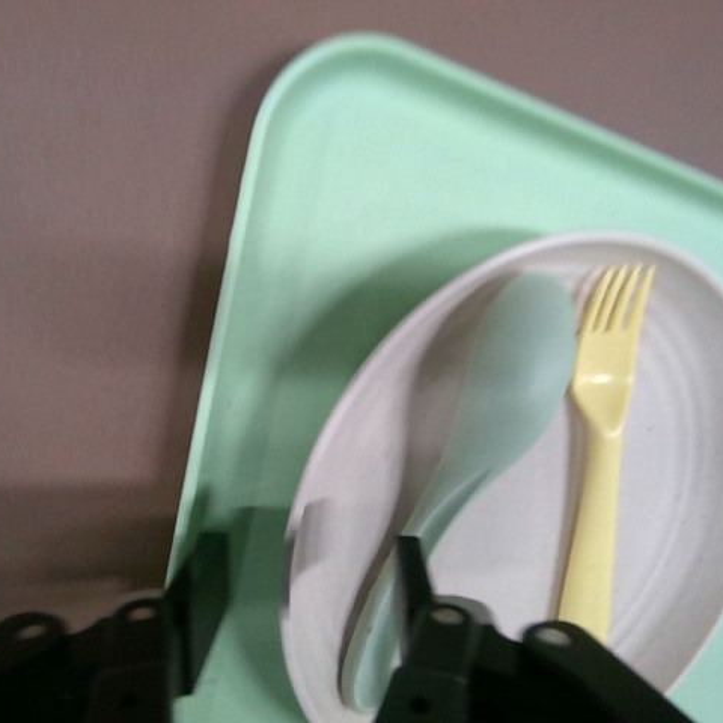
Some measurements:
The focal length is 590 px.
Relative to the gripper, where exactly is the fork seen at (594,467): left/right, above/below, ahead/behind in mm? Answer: 100 mm right / 22 mm up / 49 mm forward
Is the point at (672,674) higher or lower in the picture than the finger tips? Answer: lower
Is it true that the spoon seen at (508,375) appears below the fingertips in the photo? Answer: no
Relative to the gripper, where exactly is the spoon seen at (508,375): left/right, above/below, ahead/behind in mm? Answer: 56 mm right / 60 mm up / 7 mm forward
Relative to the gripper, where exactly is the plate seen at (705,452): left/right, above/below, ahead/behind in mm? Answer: 152 mm right / 23 mm up / 68 mm forward
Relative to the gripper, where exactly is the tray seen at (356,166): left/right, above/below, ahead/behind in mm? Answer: 13 mm right / 118 mm up / 7 mm forward
